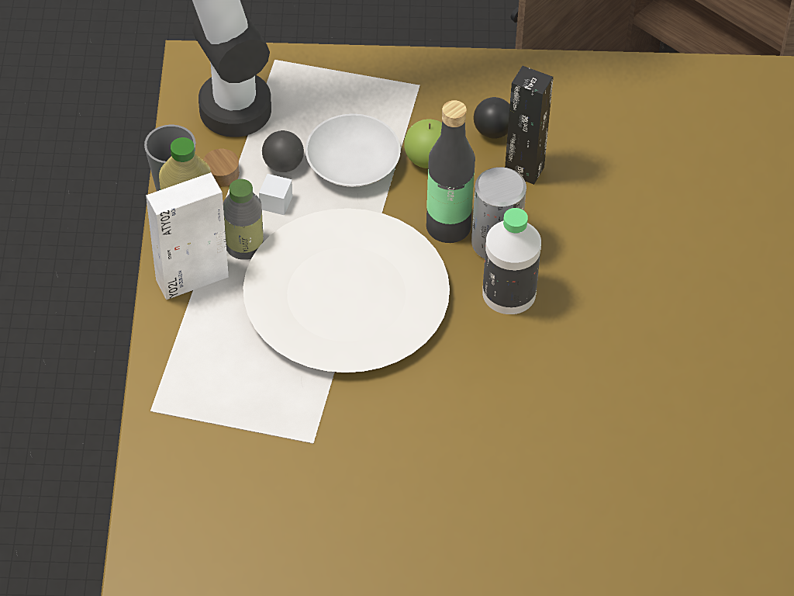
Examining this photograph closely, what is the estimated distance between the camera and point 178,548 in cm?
268.0

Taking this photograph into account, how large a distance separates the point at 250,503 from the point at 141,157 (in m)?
1.62

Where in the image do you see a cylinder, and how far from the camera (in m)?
(223,166), 3.011 m

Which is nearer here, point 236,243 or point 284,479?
point 284,479

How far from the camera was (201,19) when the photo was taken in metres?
2.92

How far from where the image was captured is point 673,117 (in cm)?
310.8

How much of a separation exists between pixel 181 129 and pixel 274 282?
9.48 inches

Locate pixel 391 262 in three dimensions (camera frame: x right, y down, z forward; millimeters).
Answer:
(-8, -46, 2939)

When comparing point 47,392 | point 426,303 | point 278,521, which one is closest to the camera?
point 278,521

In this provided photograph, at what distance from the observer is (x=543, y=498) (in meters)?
2.73

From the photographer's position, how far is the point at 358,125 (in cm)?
306.7

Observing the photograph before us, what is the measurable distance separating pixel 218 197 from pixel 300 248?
0.19 metres

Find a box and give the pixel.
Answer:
[188,235]

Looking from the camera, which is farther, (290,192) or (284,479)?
(290,192)

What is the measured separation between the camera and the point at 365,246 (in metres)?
2.95

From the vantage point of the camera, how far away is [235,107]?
3052 millimetres

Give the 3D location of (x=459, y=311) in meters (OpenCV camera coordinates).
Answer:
(0.081, 0.018, 2.900)

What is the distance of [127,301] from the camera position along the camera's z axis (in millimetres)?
4023

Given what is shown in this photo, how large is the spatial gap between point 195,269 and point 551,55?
64.1 centimetres
